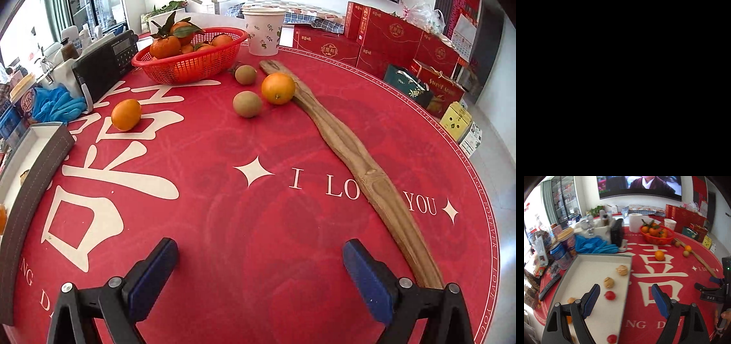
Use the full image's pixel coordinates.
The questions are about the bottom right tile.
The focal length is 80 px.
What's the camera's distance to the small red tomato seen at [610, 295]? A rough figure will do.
17 cm
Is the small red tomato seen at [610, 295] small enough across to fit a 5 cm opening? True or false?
True
